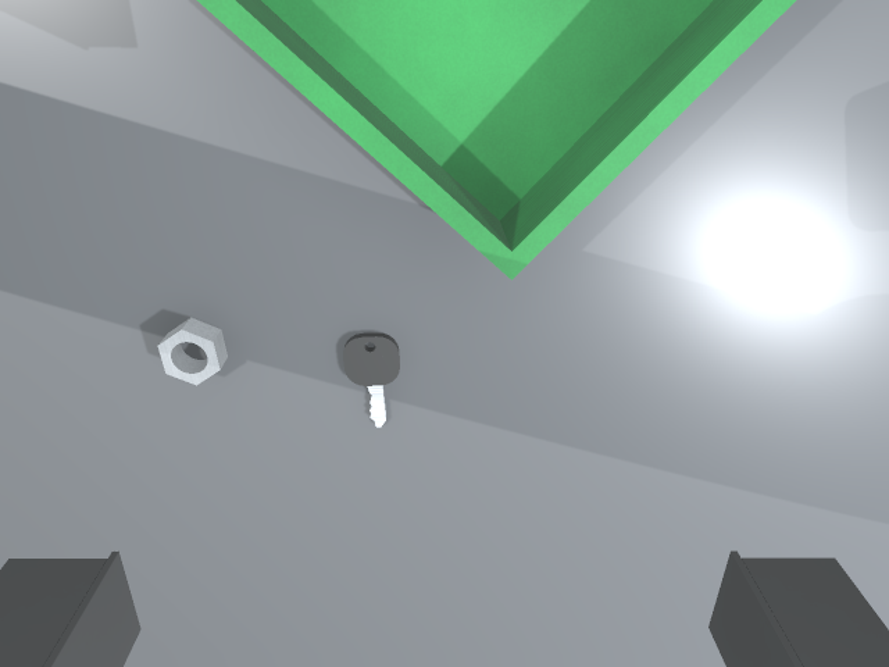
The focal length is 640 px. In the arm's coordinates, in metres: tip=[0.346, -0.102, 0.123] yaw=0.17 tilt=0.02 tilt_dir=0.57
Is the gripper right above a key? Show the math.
Key: pixel (372, 367)
Going straight down, the gripper lands at: (424, 243)
Error right in the image ≈ -0.019 m
Error up in the image ≈ -0.046 m
Image right, in the arm's axes = (cos(yaw), sin(yaw)) = (cos(0.17), sin(0.17)) = (0.986, 0.169)
Image up, in the arm's axes = (-sin(yaw), cos(yaw)) = (-0.169, 0.986)
Move = error right · image right + error up · image up = -0.019 · (0.986, 0.169) + (-0.046) · (-0.169, 0.986) = (-0.011, -0.049) m
Goal = tip + move = (0.346, -0.102) + (-0.011, -0.049) = (0.335, -0.151) m
Length of the move = √((-0.011)² + (-0.049)²) = 0.050 m
Lined up (within 0.02 m)? 0.050 ≥ 0.02, so no
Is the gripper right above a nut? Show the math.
Nut: pixel (189, 364)
Going straight down, the gripper lands at: (424, 243)
Error right in the image ≈ -0.085 m
Error up in the image ≈ -0.044 m
Image right, in the arm's axes = (cos(yaw), sin(yaw)) = (cos(0.17), sin(0.17)) = (0.986, 0.169)
Image up, in the arm's axes = (-sin(yaw), cos(yaw)) = (-0.169, 0.986)
Move = error right · image right + error up · image up = -0.085 · (0.986, 0.169) + (-0.044) · (-0.169, 0.986) = (-0.076, -0.058) m
Goal = tip + move = (0.346, -0.102) + (-0.076, -0.058) = (0.270, -0.160) m
Length of the move = √((-0.076)² + (-0.058)²) = 0.096 m
Lined up (within 0.02 m)? 0.096 ≥ 0.02, so no
